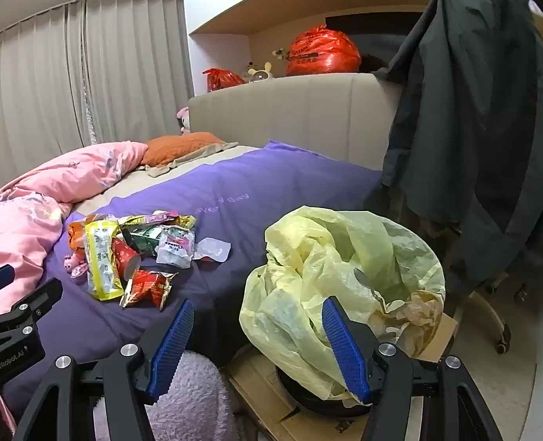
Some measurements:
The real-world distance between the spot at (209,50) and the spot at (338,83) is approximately 134.5 cm.
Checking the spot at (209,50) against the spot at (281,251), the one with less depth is the spot at (281,251).
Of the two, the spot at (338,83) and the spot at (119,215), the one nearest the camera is the spot at (119,215).
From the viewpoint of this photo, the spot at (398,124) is 57.3 cm away.
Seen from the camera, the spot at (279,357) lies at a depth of 19.3 cm.
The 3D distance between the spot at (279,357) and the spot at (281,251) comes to 11.1 cm.
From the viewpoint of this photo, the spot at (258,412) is 32.2 cm away.
